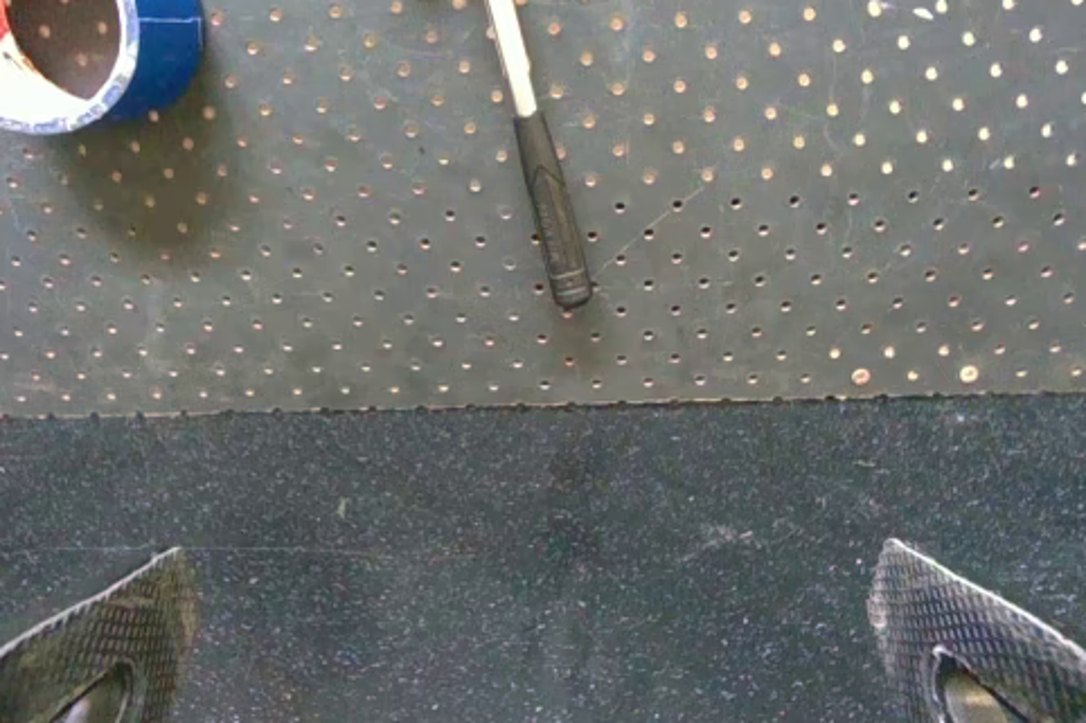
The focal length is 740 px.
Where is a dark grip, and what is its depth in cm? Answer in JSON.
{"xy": [559, 230], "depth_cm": 33.0}
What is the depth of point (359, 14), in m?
0.302
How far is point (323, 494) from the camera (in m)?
0.336
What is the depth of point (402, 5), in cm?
29.8
